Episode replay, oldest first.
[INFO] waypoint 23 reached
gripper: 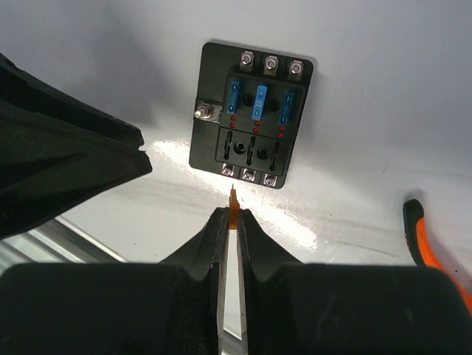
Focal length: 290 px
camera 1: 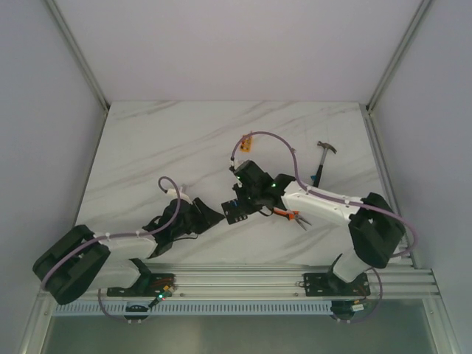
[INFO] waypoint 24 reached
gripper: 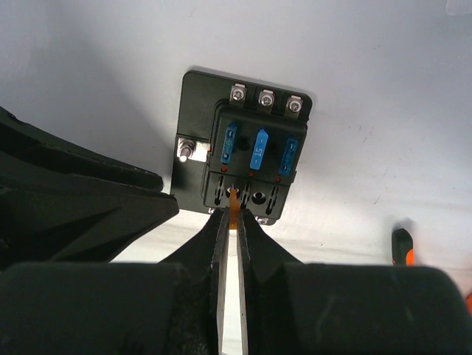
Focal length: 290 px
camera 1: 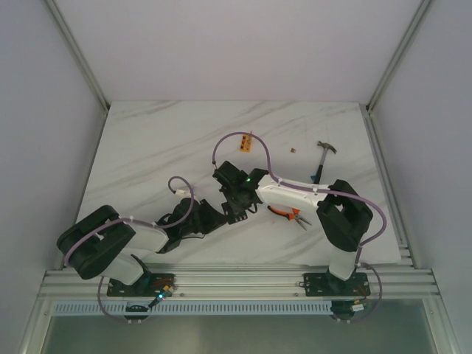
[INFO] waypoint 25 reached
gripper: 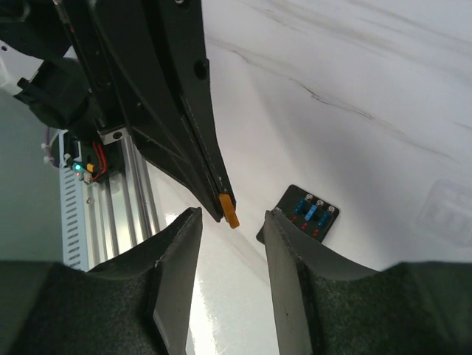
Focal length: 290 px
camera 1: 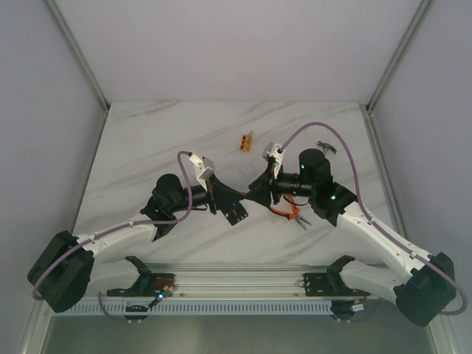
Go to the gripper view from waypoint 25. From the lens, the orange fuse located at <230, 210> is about 160 millimeters away.
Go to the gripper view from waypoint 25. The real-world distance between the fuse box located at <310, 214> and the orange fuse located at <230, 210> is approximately 193 millimeters.
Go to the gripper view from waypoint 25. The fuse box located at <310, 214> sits 331 millimeters from the camera.
